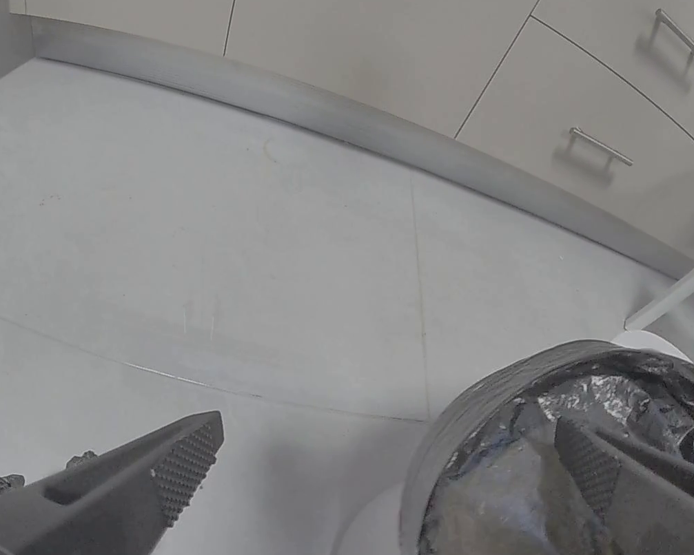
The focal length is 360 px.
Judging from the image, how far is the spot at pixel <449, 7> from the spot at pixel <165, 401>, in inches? 21.5 in
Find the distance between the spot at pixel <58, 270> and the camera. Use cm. 31.5 cm
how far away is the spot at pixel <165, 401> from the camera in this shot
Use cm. 29.1 cm
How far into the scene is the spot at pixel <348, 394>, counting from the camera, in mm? 351 mm
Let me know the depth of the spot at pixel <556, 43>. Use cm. 38.2 cm
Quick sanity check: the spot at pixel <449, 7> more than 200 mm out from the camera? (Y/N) Y
